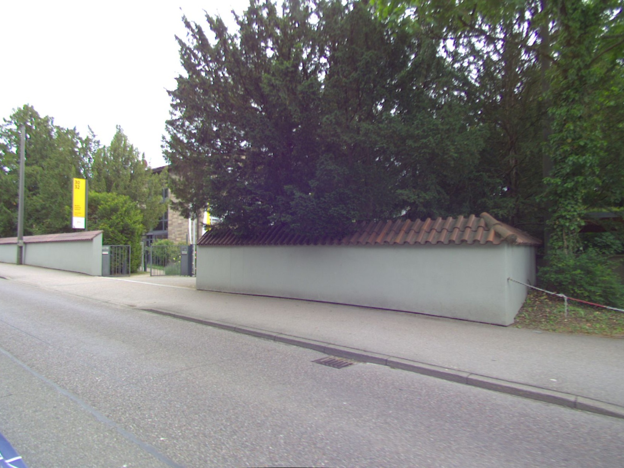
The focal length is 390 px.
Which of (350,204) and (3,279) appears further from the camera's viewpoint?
(3,279)

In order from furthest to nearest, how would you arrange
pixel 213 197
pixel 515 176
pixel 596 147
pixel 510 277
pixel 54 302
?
pixel 515 176 > pixel 213 197 > pixel 54 302 > pixel 596 147 > pixel 510 277

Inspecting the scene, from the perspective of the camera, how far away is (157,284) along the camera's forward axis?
16023 millimetres

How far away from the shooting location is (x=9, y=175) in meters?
33.1

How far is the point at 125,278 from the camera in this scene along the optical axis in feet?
62.5

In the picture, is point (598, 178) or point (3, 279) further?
point (3, 279)

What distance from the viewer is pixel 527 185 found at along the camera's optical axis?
13702 mm

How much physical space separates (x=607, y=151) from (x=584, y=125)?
787mm

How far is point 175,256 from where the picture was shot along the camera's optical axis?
1212 inches

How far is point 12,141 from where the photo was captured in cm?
3207

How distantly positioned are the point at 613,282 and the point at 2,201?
39730 millimetres

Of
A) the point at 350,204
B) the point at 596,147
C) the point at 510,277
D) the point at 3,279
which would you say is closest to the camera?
the point at 510,277

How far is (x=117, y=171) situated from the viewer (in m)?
23.5

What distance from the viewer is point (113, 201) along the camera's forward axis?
21475 mm

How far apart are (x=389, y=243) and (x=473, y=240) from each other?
172 cm

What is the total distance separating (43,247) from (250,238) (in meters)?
18.4

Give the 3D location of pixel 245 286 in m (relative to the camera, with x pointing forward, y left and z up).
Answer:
(11.31, 1.94, -1.50)

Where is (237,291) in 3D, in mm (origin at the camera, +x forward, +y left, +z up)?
(11470, 2220, -1664)

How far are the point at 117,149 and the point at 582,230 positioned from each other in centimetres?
2426

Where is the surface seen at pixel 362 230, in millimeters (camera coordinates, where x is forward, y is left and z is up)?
(9271, -1172, 89)

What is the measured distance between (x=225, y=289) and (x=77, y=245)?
12027 mm

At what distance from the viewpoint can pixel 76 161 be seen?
26.0 meters

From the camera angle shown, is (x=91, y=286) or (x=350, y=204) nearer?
(x=350, y=204)
